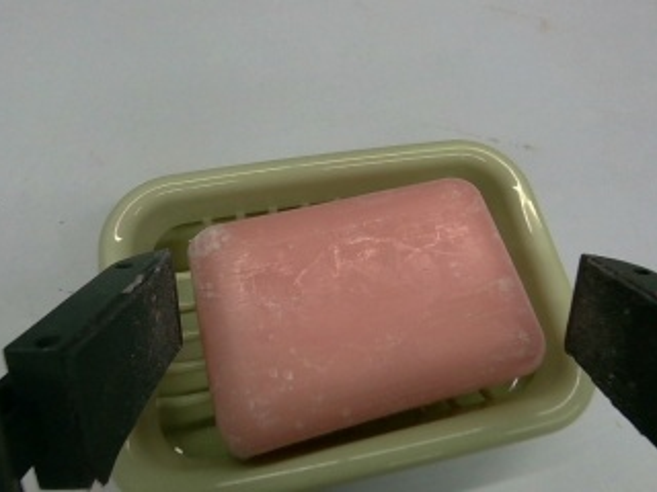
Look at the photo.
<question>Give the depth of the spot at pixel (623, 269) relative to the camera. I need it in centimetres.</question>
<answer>8.2 cm</answer>
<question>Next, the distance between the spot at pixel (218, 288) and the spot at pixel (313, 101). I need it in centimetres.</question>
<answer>10.5 cm</answer>
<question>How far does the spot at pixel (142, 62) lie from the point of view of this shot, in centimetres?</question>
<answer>18.0 cm</answer>
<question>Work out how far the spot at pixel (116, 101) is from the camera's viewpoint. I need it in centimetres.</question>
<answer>17.2 cm</answer>
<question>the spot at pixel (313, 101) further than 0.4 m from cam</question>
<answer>nope</answer>
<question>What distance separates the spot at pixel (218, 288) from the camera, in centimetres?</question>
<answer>10.0 cm</answer>
